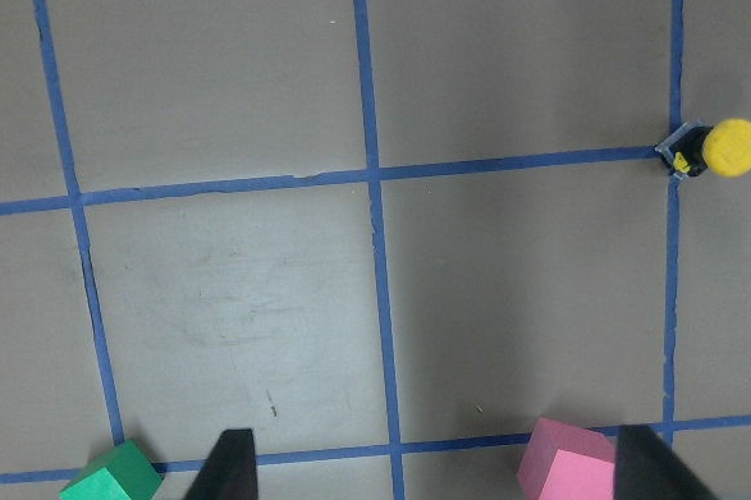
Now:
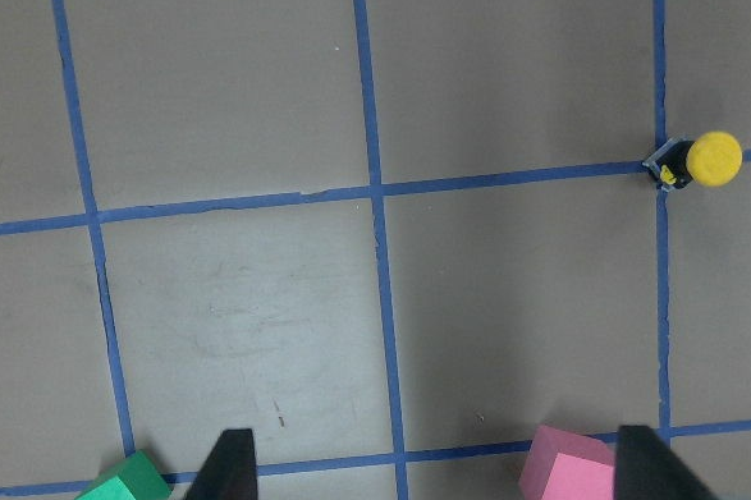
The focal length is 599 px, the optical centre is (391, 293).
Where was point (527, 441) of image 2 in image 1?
[527, 434]
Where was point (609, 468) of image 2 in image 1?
[609, 465]
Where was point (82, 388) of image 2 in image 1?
[68, 375]
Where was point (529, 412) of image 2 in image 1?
[528, 404]
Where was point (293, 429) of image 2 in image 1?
[286, 419]
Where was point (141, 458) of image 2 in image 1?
[130, 447]
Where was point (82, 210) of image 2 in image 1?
[64, 192]
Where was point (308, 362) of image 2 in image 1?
[302, 351]
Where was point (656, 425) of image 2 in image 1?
[660, 419]
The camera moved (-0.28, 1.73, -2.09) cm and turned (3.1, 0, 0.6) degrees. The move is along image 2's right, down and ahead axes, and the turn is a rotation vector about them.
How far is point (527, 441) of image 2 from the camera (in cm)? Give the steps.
Same point in image 1: (527, 434)
Lens distortion: small
Without the rotation = (527, 434) rotated by (-3.1, 0, -0.6) degrees = (531, 467)
Disparity in y = 467 - 441 = 26 px
Pixels from centre = 467 - 293 = 174 px
Depth = (focal length * move down - pixels from centre * move ahead) / disparity = (599 * 1.73 - 174 * (-2.09)) / 26 = (1036.27 - (-363.66)) / 26 = 1399.93 / 26 = 53.8 cm
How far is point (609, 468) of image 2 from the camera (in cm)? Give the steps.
Same point in image 1: (609, 465)
Lens distortion: small
Without the rotation = (609, 465) rotated by (-3.1, 0, -0.6) degrees = (615, 498)
Disparity in y = 498 - 468 = 30 px
Pixels from centre = 498 - 293 = 205 px
Depth = (focal length * move down - pixels from centre * move ahead) / disparity = (599 * 1.73 - 205 * (-2.09)) / 30 = (1036.27 - (-428.45)) / 30 = 1464.72 / 30 = 48.8 cm
